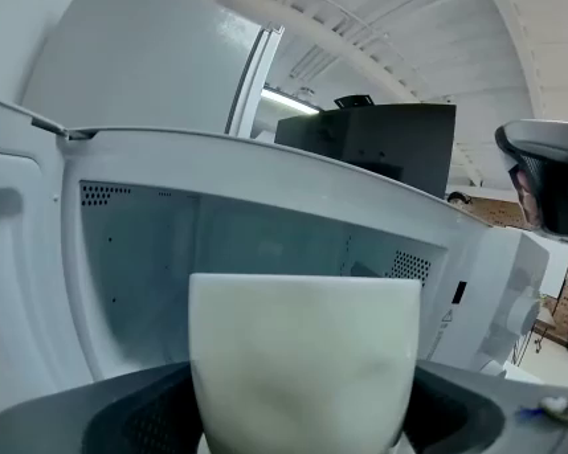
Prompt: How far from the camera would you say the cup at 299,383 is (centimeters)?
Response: Approx. 5.4 cm

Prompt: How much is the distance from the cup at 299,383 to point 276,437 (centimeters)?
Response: Approx. 2.9 cm

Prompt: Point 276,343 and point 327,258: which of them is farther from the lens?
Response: Point 327,258

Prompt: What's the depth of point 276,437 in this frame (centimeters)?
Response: Approx. 5.1 cm

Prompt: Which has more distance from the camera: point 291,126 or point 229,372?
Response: Point 291,126

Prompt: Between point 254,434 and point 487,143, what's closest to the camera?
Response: Point 254,434

